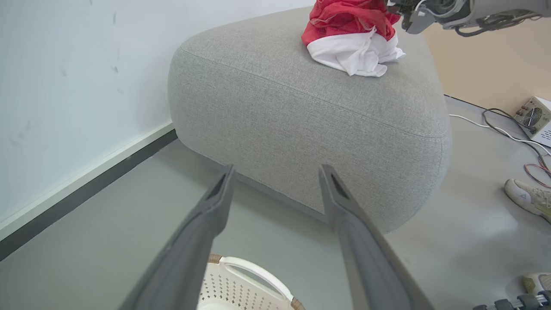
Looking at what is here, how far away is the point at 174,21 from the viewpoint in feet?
1.634

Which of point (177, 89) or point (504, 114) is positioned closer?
point (177, 89)

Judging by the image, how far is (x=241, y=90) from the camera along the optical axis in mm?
354

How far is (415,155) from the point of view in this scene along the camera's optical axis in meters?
0.295

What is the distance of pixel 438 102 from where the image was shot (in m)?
0.335

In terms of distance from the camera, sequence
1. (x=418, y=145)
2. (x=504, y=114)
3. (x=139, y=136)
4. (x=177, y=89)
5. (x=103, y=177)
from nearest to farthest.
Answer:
(x=418, y=145) < (x=177, y=89) < (x=103, y=177) < (x=139, y=136) < (x=504, y=114)

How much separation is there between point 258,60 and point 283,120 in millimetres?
112

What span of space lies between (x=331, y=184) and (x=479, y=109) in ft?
5.235

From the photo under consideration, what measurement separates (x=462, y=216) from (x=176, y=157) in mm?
847

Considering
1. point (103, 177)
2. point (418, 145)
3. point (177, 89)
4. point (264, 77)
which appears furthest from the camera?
point (103, 177)

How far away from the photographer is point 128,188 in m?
0.506

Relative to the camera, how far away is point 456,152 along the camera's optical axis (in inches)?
32.59

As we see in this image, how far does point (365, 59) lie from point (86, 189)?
0.622 metres

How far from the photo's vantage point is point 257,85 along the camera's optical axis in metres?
0.345

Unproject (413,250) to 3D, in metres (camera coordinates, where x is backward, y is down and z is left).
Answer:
(-0.497, 0.242, -0.335)

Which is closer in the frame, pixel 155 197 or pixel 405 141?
pixel 405 141

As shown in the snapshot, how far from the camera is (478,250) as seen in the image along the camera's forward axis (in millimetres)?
519

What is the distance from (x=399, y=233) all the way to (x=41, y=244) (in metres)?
0.789

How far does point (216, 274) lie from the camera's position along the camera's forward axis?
1.020 ft

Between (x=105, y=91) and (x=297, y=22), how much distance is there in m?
0.436

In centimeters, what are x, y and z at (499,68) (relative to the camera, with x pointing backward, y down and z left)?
(-104.7, -43.4, -119.7)

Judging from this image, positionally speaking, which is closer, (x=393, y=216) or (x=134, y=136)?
(x=393, y=216)

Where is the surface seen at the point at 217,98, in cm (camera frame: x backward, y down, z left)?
(-37.3, -9.1, 10.1)
